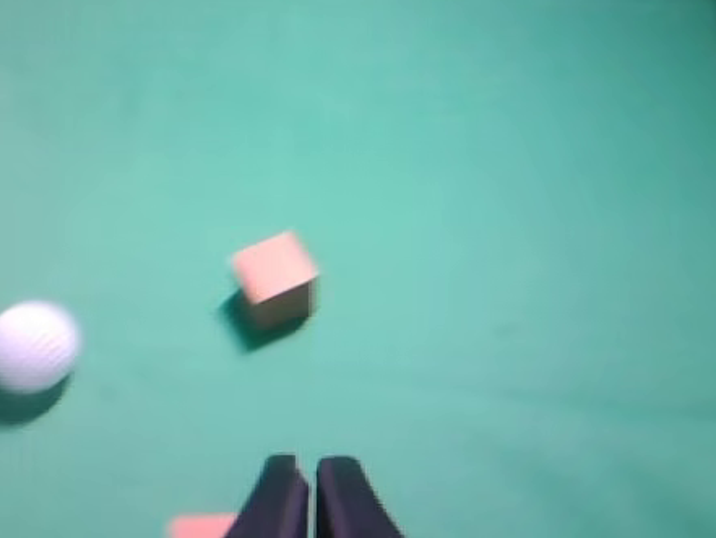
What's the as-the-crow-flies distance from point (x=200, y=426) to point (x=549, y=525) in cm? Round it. Roughly 16 cm.
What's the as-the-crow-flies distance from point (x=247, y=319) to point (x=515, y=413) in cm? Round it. Roughly 14 cm.
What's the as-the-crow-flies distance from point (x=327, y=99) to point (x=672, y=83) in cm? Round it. Roughly 22 cm.
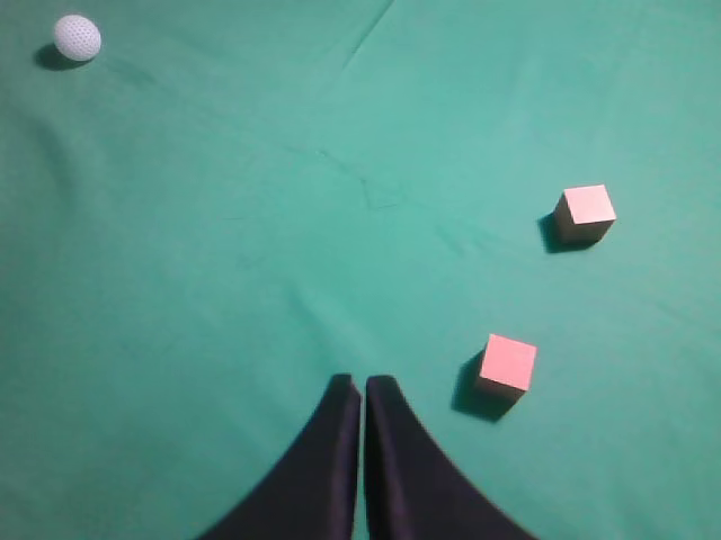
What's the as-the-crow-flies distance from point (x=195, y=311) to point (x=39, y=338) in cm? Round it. Roughly 11 cm.
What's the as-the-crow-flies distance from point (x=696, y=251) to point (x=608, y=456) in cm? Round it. Roughly 18 cm.
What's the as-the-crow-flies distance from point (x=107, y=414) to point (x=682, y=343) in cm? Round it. Roughly 40 cm.
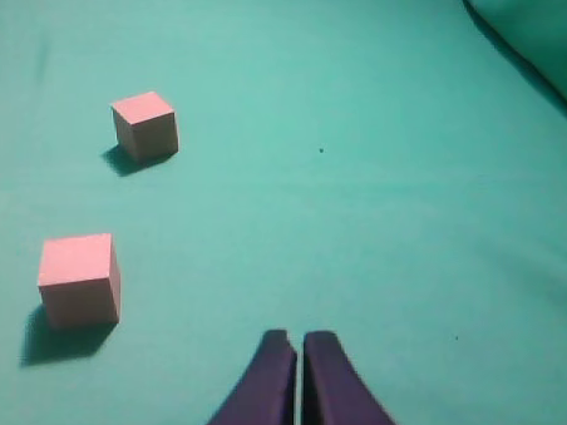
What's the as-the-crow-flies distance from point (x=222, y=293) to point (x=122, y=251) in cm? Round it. Roughly 6 cm.
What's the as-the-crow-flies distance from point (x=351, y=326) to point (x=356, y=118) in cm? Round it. Roughly 20 cm.
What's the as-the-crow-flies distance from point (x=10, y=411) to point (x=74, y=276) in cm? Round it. Roughly 6 cm.
